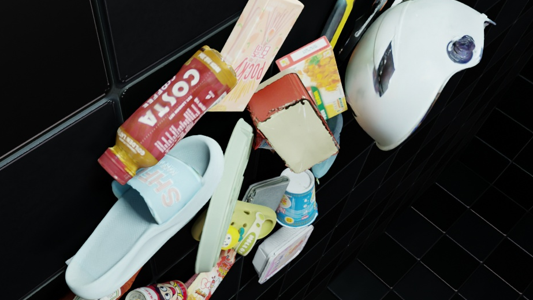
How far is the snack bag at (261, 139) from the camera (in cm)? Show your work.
Endpoints: (256, 127), (256, 149)
Real size ≈ 3.6 cm
Apparent size = 149 - 127 = 22 px
Focal length ≈ 530 px
Depth = focal length × real size / apparent size = 530 × 3.6 / 22 = 86.7 cm
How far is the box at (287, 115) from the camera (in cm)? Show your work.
Endpoints: (263, 83), (311, 167)
Real size ≈ 14.3 cm
Apparent size = √((311 - 263)² + (167 - 83)²) = 97 px
Depth = focal length × real size / apparent size = 530 × 14.3 / 97 = 78.1 cm
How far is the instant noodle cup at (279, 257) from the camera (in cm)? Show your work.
Endpoints: (255, 270), (312, 225)
Real size ≈ 18.8 cm
Apparent size = √((312 - 255)² + (270 - 225)²) = 73 px
Depth = focal length × real size / apparent size = 530 × 18.8 / 73 = 136.5 cm
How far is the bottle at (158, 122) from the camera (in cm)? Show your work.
Endpoints: (108, 173), (224, 61)
Real size ≈ 17.7 cm
Apparent size = √((224 - 108)² + (173 - 61)²) = 161 px
Depth = focal length × real size / apparent size = 530 × 17.7 / 161 = 58.3 cm
